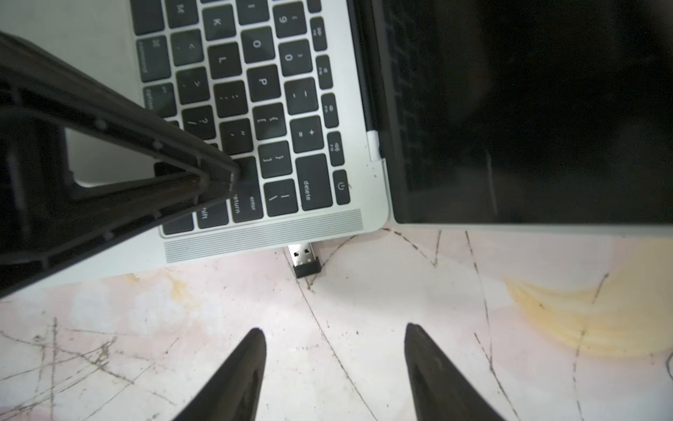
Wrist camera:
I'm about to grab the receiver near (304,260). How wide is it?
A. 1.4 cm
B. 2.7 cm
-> A
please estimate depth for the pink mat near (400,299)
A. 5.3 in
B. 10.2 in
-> A
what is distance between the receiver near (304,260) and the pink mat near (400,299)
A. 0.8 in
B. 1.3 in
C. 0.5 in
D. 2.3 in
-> D
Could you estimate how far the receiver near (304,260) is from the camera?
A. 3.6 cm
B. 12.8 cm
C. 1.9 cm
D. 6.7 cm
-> B
